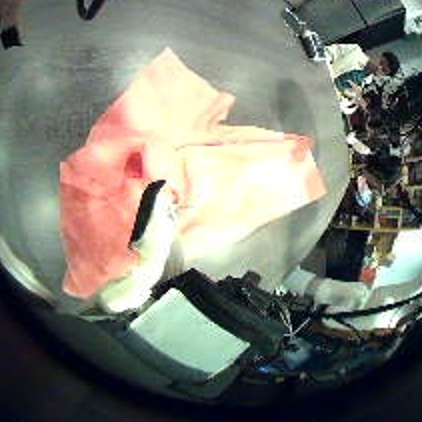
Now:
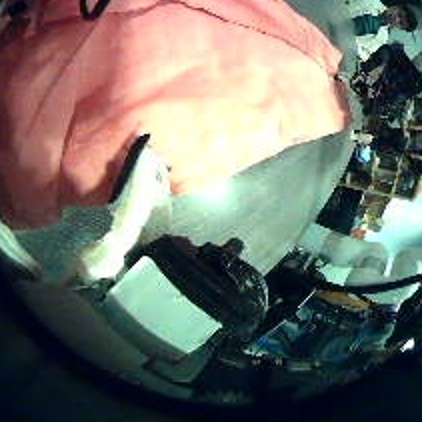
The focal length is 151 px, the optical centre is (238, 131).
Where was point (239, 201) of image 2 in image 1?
[229, 257]
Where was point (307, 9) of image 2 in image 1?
[279, 118]
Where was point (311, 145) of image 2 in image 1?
[282, 218]
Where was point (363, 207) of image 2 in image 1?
[371, 245]
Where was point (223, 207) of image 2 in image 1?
[220, 260]
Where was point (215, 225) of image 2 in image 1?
[215, 269]
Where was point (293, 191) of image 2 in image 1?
[268, 249]
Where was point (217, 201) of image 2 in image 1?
[217, 257]
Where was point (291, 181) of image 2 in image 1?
[266, 244]
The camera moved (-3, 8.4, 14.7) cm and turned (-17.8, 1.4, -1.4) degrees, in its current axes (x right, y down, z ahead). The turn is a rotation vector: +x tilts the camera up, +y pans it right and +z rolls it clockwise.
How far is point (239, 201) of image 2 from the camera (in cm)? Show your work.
Match in image 1: (229, 257)
Lens distortion: too large to triangulate
Depth ≈ 15.8 cm
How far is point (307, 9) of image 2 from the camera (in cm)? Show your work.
Match in image 1: (279, 118)
Lens distortion: too large to triangulate
Depth ≈ 22.2 cm
